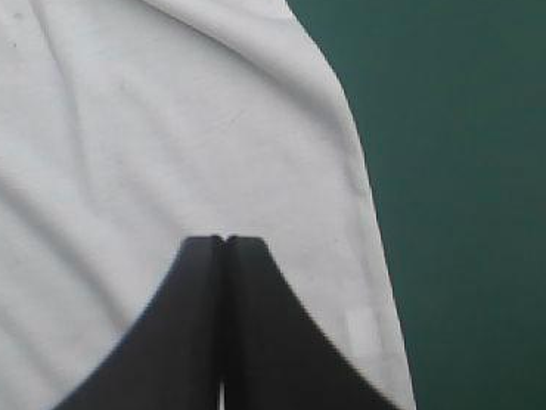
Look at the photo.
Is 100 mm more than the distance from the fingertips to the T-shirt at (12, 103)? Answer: no
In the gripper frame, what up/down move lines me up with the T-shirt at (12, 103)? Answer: 51 mm down
